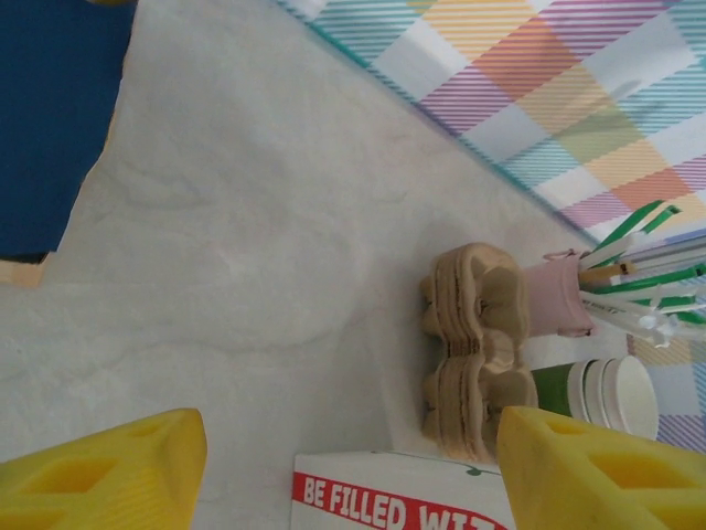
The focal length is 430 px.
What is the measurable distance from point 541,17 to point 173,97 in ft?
1.272

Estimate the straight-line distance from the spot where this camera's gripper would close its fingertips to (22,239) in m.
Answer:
0.217

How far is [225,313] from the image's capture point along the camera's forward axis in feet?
1.126

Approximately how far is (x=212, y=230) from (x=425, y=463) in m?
0.235

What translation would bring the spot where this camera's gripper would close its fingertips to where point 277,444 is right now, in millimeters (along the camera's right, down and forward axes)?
(-56, 106, 250)

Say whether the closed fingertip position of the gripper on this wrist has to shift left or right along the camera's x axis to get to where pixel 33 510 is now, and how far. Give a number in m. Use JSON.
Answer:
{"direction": "left", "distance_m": 0.043}

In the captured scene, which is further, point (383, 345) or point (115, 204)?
point (383, 345)

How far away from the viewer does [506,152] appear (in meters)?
0.655

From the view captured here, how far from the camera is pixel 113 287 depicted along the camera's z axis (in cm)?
29.8

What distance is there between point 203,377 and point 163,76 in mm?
248

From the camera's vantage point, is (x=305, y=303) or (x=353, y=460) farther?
(x=305, y=303)

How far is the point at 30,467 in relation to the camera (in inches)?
2.63

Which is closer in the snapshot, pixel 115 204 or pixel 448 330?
pixel 115 204

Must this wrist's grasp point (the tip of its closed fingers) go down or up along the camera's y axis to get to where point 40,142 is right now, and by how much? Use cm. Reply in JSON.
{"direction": "up", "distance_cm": 10.7}

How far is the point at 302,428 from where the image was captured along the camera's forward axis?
1.179ft

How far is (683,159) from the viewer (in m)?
0.618

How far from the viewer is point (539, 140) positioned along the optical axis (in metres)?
0.623

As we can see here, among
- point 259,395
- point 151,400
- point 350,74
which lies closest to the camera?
point 151,400

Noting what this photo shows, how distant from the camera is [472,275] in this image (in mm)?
461

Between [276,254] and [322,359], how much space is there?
0.102m

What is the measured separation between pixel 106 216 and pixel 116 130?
0.070 metres

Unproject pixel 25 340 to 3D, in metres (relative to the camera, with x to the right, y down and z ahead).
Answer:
(-0.196, 0.045, 0.262)

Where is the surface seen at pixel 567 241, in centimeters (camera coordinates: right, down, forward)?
(38.1, -4.3, 74.4)

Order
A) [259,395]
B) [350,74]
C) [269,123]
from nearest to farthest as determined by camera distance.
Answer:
[259,395]
[269,123]
[350,74]

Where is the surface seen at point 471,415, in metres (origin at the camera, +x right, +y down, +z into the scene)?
(0.107, 0.128, 0.369)

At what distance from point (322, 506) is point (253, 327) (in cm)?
14.2

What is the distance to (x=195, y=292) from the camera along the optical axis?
1.093 feet
